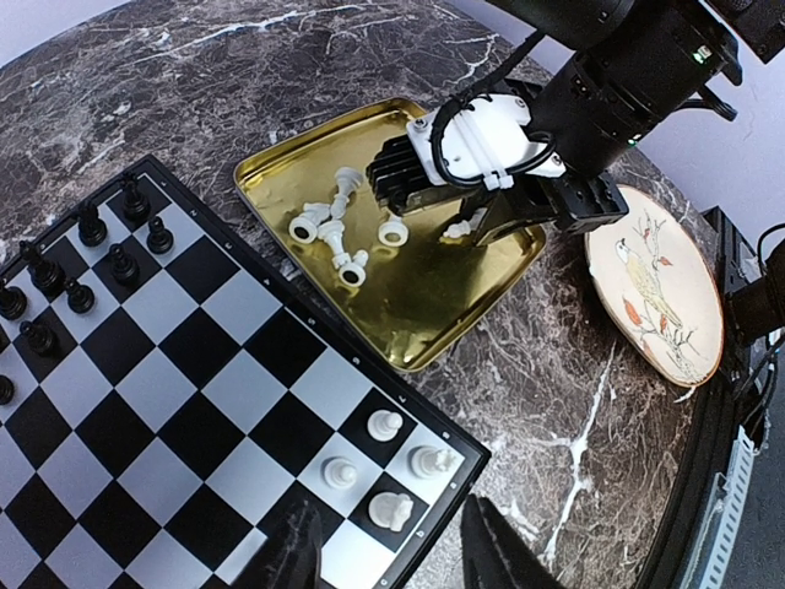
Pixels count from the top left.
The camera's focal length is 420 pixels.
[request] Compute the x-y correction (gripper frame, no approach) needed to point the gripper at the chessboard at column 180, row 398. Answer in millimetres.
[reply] Move the gripper 101 mm to the left and 34 mm down.
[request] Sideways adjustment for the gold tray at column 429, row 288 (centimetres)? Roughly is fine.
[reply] 3 cm to the right, roughly.
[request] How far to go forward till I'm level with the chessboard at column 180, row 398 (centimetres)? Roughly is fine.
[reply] 9 cm in the pointing direction.
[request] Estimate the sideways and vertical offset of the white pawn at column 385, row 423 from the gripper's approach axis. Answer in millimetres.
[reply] The in-plane displacement from the gripper axis to the white pawn at column 385, row 423 amounts to 1 mm to the left and 46 mm down.
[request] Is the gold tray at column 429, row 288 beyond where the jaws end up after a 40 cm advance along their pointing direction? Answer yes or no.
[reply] No
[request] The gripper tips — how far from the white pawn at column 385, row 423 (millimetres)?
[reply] Approximately 100 mm.
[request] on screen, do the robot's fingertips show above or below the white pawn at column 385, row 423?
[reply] The robot's fingertips appear below the white pawn at column 385, row 423 in the image.
